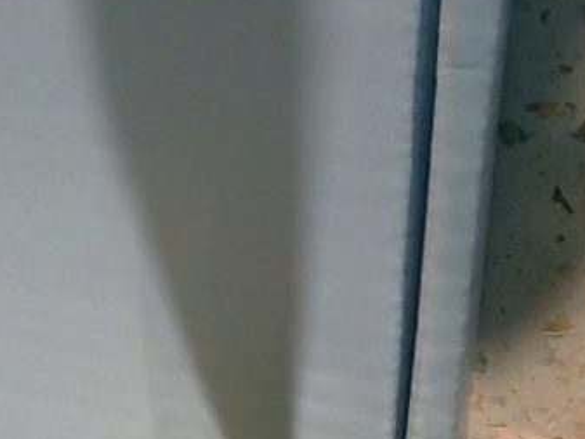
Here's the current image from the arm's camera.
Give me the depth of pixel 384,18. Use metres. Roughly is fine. ~0.08 m
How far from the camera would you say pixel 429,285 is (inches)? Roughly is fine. ~3 in
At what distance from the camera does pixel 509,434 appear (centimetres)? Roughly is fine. ~10 cm
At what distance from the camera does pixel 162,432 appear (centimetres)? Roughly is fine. ~11 cm
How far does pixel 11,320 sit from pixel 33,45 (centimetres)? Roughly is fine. ~4 cm
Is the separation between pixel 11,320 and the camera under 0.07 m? nope
